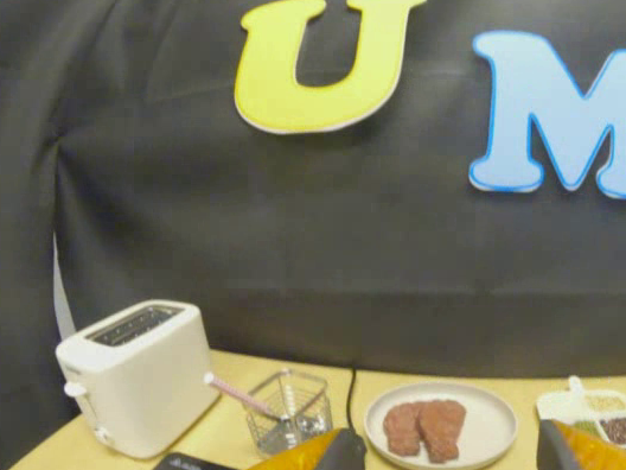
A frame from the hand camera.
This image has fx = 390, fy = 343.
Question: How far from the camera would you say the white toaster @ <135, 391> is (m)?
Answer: 0.400m.

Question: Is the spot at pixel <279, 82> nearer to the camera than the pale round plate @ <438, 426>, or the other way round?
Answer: The pale round plate @ <438, 426>.

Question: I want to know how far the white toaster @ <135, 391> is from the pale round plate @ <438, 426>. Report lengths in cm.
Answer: 39.6cm.

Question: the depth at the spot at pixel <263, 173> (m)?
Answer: 0.629m.

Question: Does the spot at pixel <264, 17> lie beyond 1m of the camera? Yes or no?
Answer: No.

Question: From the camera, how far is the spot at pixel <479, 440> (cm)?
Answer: 38.9cm.

